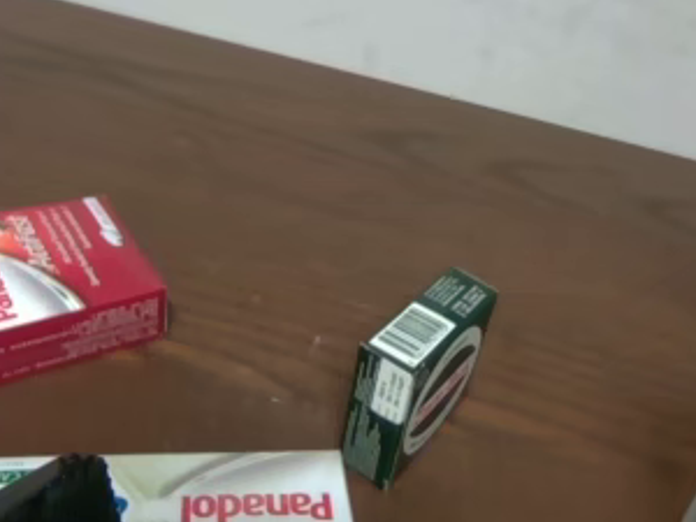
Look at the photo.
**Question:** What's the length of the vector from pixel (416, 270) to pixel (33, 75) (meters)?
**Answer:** 0.286 m

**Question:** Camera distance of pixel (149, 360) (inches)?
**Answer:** 13.0 in

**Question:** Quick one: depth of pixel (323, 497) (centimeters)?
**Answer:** 25.6 cm

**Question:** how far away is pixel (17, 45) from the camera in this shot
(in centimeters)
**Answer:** 54.1 cm

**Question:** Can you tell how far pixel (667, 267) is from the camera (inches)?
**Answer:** 17.9 in

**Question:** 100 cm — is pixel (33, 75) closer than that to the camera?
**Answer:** yes

